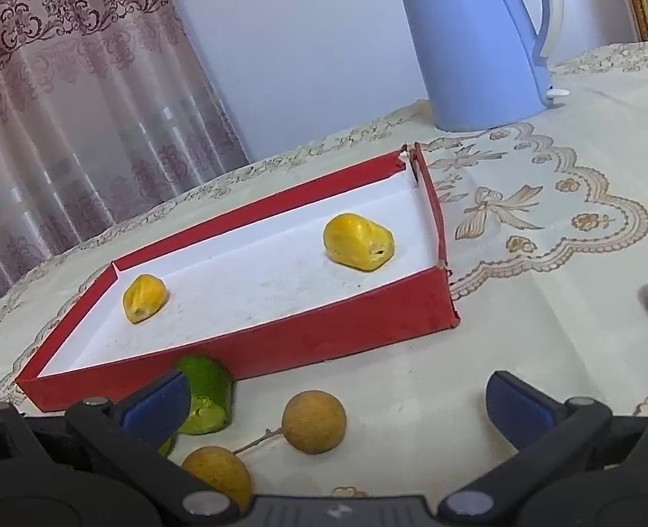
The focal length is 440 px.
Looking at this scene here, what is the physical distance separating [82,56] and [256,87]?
55.6cm

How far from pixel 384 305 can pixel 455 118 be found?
34.8cm

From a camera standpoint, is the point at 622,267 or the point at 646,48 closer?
the point at 622,267

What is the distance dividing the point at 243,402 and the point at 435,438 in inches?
4.13

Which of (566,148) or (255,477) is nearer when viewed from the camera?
(255,477)

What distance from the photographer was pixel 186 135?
1.373m

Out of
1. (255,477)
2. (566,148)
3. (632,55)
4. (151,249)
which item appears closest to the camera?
(255,477)

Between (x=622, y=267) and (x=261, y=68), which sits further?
(x=261, y=68)

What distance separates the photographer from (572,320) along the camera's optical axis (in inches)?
6.99

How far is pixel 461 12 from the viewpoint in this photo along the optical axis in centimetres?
40.3

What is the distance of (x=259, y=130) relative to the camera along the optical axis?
143.0 centimetres

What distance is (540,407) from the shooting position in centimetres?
9.5

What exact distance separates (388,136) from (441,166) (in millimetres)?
181

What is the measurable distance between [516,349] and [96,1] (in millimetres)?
1486

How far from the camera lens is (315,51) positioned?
1.195m

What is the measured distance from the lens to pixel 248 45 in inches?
49.71

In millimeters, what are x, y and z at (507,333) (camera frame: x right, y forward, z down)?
(82, 189, 31)

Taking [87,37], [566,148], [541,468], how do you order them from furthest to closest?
[87,37]
[566,148]
[541,468]

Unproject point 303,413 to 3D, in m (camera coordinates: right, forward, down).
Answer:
(-0.008, 0.170, 0.058)

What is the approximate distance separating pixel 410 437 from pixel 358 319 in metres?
0.063

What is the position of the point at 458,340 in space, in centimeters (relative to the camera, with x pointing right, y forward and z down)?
(6.2, 20.0, 3.5)

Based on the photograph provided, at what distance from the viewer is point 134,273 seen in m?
0.433

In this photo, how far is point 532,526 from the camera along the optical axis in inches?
1.86
